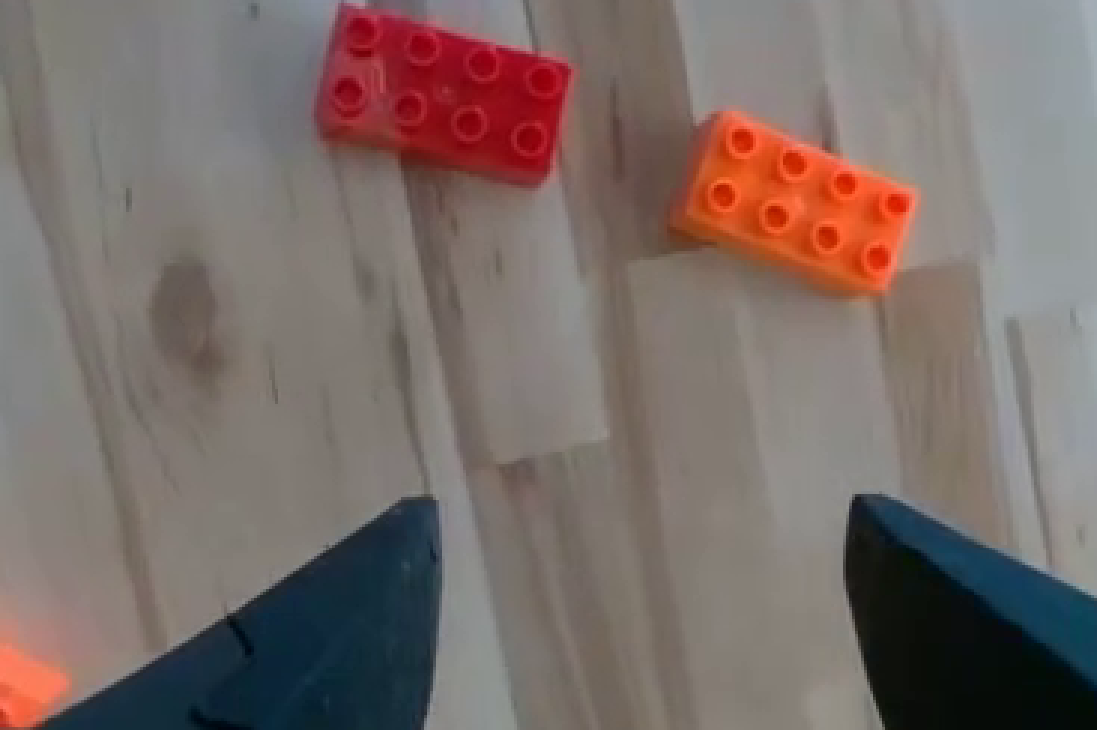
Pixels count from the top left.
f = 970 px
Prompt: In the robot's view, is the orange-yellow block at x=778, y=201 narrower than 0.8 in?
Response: no

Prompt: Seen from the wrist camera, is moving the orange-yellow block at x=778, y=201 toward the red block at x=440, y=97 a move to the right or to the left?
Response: left

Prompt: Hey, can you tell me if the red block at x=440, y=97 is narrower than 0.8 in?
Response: no

